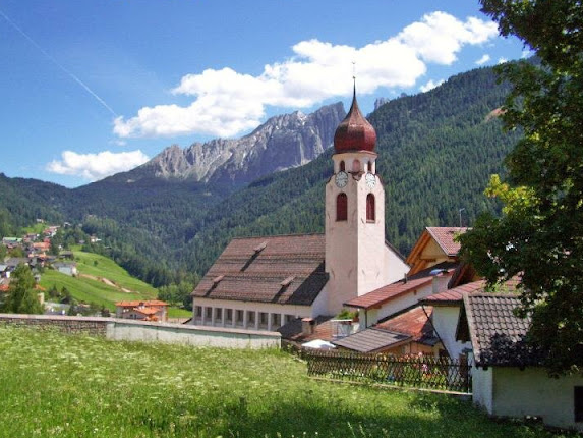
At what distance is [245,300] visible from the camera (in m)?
49.0

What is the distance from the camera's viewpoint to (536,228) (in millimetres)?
10391

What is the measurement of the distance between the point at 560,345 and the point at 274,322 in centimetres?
3556

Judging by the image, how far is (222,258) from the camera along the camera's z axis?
5790 cm

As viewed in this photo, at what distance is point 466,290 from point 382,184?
895 inches

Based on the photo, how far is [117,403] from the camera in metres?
8.79

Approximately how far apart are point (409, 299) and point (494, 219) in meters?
21.9

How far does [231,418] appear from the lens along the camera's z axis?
8648 mm

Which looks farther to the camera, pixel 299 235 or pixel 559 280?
pixel 299 235

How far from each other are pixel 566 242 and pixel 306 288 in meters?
34.5

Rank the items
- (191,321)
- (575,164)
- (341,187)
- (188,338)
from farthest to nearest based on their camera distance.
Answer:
(191,321) → (341,187) → (188,338) → (575,164)

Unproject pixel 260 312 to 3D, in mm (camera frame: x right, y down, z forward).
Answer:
(-2204, 6731, 47251)

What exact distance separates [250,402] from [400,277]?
36268mm

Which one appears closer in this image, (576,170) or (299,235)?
(576,170)

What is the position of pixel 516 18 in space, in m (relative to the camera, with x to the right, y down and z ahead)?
(3.96, -3.52, 11.37)

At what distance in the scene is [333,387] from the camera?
51.7ft

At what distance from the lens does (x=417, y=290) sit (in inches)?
1248

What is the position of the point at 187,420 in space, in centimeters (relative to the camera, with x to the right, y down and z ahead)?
(-127, 245, 800)

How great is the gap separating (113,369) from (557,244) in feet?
27.3

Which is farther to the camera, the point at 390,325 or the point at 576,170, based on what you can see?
the point at 390,325

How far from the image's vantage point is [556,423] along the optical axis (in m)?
14.3

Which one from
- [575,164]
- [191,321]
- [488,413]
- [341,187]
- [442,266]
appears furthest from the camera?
[191,321]

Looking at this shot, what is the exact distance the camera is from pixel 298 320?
4193 cm
